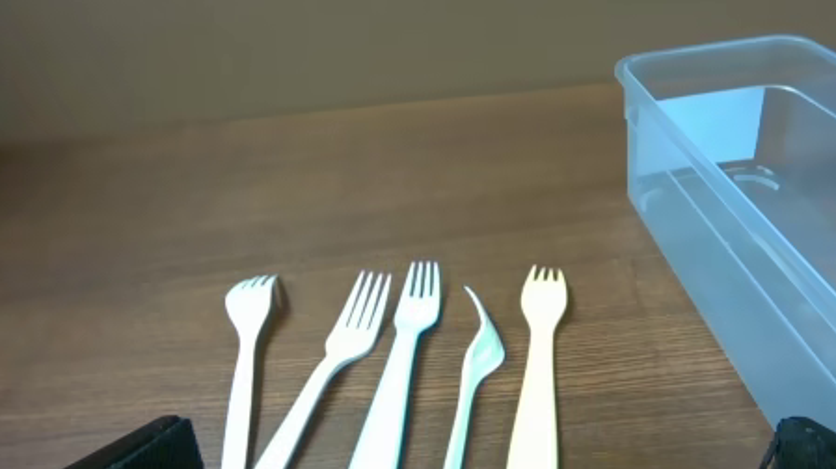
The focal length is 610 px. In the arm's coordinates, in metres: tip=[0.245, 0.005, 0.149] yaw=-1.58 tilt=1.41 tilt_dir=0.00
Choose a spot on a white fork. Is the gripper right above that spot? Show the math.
White fork: pixel (373, 466)
Going straight down, the gripper lands: below the image
Gap right in the image ~ -0.066 m
Gap up in the image ~ 0.102 m
Image right, in the arm's axes = (cos(yaw), sin(yaw)) = (cos(-1.58), sin(-1.58)) = (-0.009, -1.000)
Image up, in the arm's axes = (-sin(yaw), cos(yaw)) = (1.000, -0.009)
Move = gap right * image right + gap up * image up = -0.066 * (-0.009, -1.000) + 0.102 * (1.000, -0.009) = (0.103, 0.065) m
New position = tip + move = (0.245, 0.005) + (0.103, 0.065) = (0.348, 0.070) m
Distance to move = sqrt(0.103**2 + 0.065**2) = 0.122 m
Lined up (within 0.02 m)? 0.122 >= 0.02, so no
